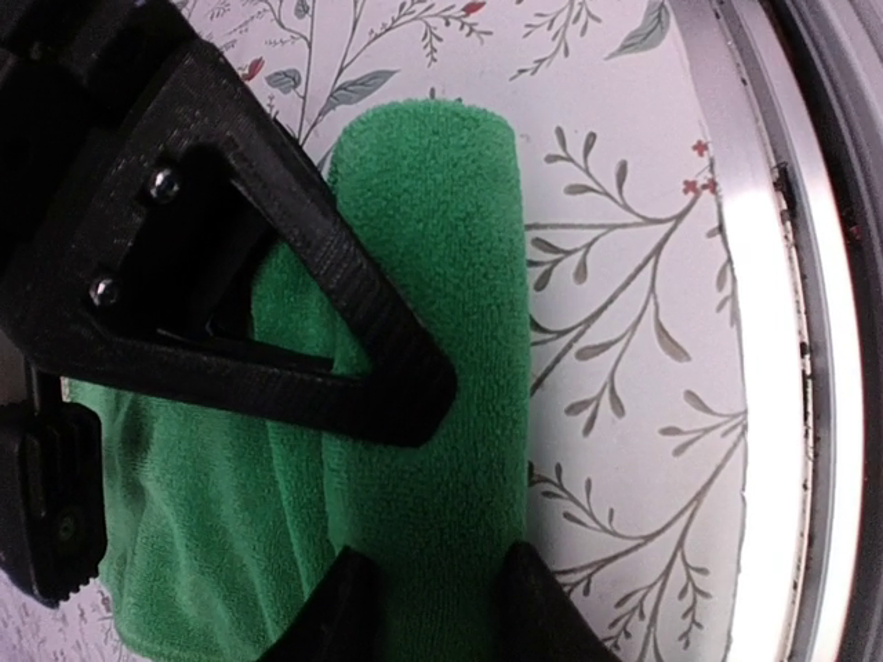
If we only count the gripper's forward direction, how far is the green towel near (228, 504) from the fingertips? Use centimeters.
1.5 centimetres ahead.
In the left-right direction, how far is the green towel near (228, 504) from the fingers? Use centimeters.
Looks like 5.5 centimetres left.
